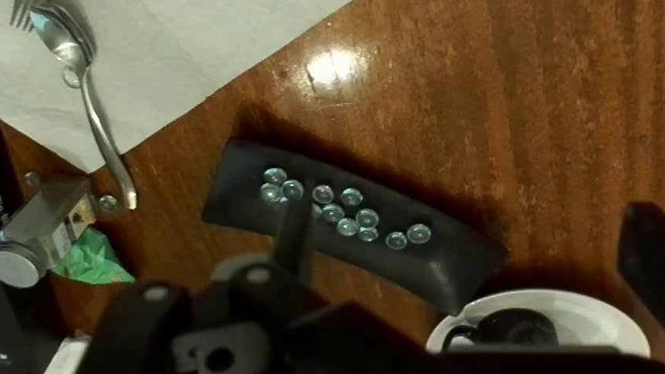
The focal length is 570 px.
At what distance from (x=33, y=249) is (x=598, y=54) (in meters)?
0.47

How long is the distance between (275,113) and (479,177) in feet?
0.60

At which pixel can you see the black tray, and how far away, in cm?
[430,261], 51.6 cm

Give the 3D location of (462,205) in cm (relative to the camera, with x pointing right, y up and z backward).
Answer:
(11.7, -1.7, -50.8)

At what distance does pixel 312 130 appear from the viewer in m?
0.48

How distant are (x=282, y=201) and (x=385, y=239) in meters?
0.10

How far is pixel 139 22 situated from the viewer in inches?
17.32

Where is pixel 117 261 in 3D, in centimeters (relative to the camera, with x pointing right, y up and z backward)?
(-21.4, -7.4, -58.4)

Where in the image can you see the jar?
[53, 215]

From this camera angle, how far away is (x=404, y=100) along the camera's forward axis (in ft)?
1.49

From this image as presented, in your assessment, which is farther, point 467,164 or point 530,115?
point 467,164

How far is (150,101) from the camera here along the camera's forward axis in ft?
1.59

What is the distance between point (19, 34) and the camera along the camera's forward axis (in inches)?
18.11

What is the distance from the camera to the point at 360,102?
0.46m

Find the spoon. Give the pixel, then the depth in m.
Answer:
(57, 37), 0.441 m

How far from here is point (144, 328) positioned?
0.328ft

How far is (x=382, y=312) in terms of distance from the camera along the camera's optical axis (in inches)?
23.98

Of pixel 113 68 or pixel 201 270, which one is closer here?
pixel 113 68

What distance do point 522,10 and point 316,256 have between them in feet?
0.99
